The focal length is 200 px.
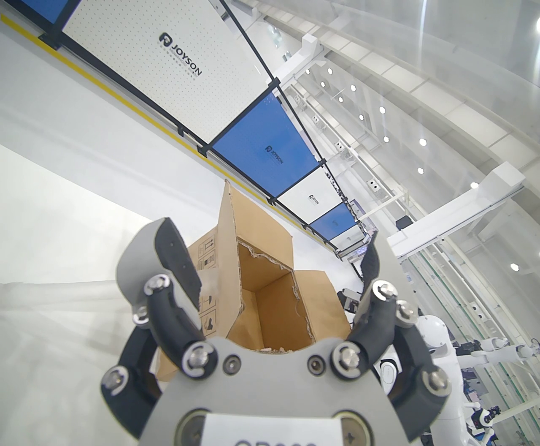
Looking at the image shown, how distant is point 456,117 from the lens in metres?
4.467

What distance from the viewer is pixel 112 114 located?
1.452 metres

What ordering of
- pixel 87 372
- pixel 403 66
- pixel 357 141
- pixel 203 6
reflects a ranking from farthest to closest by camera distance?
pixel 357 141 → pixel 403 66 → pixel 203 6 → pixel 87 372

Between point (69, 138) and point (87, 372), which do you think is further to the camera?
point (69, 138)

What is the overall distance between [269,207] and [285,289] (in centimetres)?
272.6

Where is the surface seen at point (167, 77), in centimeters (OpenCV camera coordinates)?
(-94.6, -129.7, 171.5)

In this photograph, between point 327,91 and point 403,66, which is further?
point 327,91

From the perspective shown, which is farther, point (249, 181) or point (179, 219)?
point (249, 181)

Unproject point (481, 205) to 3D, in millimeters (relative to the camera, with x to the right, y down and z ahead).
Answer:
(5068, -442, 4602)

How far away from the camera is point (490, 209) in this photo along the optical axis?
450.1cm

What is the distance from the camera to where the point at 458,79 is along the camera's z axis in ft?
13.322

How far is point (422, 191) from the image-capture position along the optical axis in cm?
607.7

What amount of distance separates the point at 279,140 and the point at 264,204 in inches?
39.03

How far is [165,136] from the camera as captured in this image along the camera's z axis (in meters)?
1.891

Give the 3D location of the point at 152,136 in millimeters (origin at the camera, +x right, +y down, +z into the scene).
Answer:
(-1071, -764, 1721)

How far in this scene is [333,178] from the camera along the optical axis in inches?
138.21

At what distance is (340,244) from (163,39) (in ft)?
17.122

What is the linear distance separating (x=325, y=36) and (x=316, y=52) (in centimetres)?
68.4

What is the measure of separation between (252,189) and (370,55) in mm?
5772

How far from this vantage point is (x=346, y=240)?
542.0 cm

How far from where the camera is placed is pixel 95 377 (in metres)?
0.258

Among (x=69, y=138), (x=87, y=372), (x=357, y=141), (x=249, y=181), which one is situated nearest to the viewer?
(x=87, y=372)

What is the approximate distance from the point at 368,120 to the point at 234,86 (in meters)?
6.298
